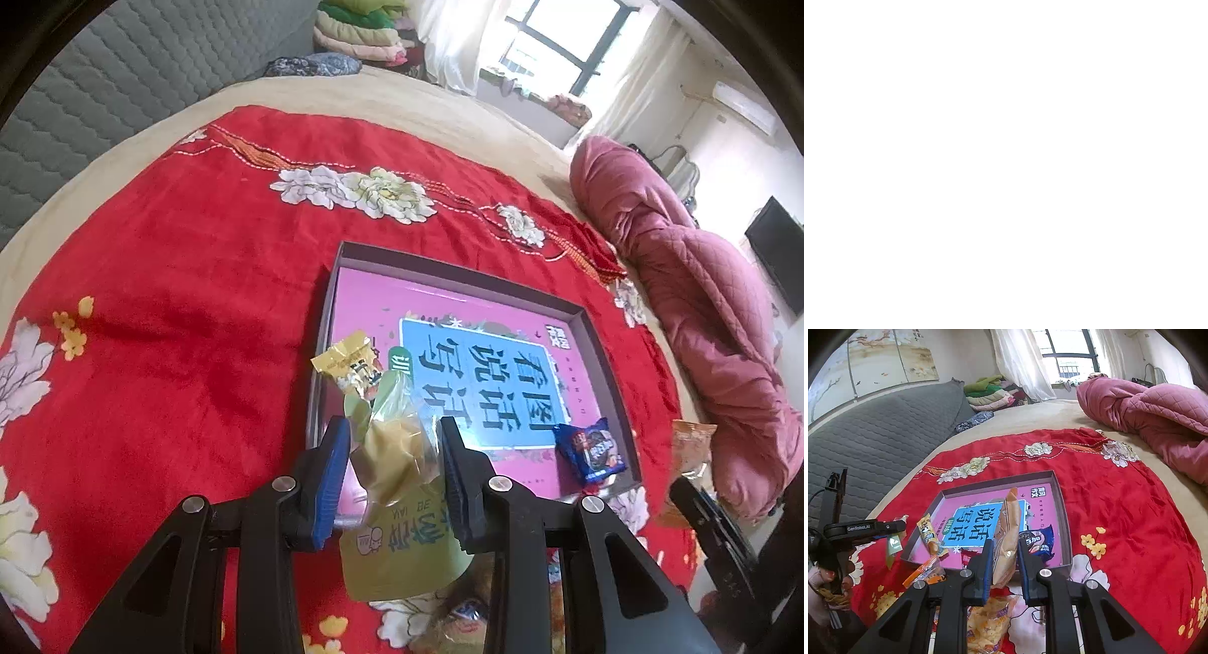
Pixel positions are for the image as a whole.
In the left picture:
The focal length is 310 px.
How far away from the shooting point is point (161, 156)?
27.5 cm

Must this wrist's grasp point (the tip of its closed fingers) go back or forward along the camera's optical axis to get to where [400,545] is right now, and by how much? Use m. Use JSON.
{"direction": "back", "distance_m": 0.035}

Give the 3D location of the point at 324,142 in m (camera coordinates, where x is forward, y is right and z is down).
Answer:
(0.407, -0.113, -0.321)

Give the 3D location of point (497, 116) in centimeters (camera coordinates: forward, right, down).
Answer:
(110.8, 47.7, -106.6)

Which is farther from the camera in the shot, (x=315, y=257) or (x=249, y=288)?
(x=315, y=257)

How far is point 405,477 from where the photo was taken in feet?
0.37

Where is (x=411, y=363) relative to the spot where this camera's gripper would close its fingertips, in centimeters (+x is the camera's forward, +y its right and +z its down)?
(11.7, 1.3, -2.0)

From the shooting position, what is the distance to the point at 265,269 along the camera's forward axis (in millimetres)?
240

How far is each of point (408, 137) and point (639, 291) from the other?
643mm

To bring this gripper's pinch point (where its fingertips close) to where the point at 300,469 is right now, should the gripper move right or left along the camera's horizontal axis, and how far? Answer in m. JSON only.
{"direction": "left", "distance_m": 0.028}

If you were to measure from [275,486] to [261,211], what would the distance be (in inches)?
11.57

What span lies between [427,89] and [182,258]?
140.6 centimetres

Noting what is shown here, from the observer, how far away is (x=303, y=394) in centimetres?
20.2

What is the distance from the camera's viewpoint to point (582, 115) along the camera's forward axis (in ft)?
6.22

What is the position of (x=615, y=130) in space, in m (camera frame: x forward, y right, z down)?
(1.814, 2.053, -2.007)

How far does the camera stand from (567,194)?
74.9 cm

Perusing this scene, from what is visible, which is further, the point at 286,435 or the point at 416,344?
the point at 416,344

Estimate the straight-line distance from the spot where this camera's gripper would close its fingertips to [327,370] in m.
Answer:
0.07

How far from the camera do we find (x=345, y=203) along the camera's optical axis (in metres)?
0.34

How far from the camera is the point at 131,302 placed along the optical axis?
0.17m

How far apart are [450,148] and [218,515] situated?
71.6 centimetres

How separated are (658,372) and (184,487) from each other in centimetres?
64.7

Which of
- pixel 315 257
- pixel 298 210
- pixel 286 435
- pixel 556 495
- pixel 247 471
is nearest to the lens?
pixel 247 471

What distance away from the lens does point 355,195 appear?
35.3cm

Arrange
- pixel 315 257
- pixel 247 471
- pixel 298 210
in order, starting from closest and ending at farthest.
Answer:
pixel 247 471 < pixel 315 257 < pixel 298 210

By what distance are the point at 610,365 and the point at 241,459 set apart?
36.3 cm

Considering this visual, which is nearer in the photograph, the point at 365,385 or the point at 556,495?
the point at 365,385
